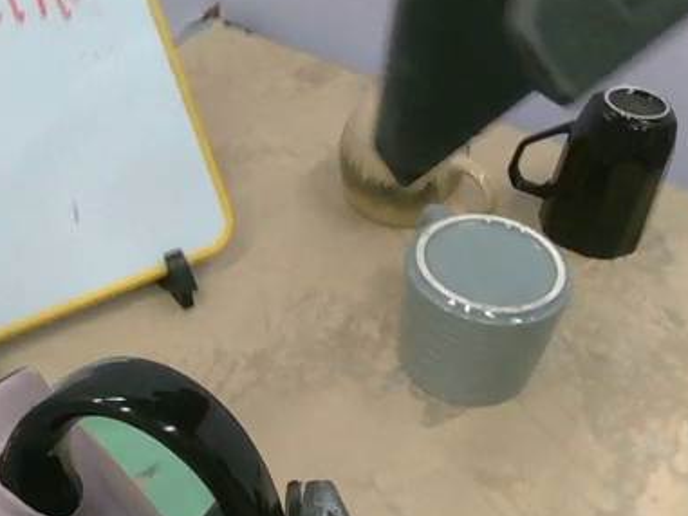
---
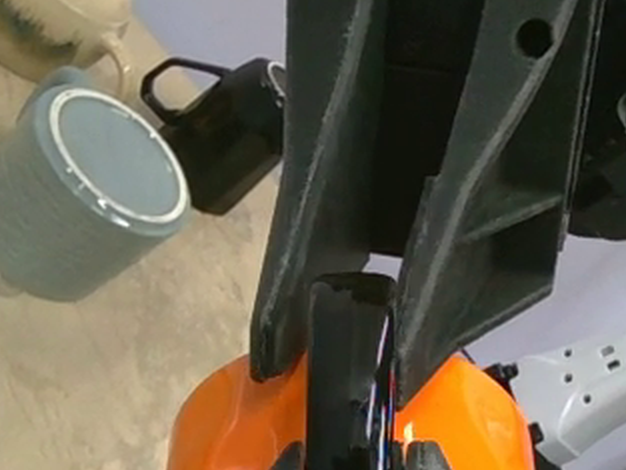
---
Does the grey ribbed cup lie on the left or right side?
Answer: Left.
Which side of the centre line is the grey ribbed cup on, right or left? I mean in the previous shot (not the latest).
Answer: Right.
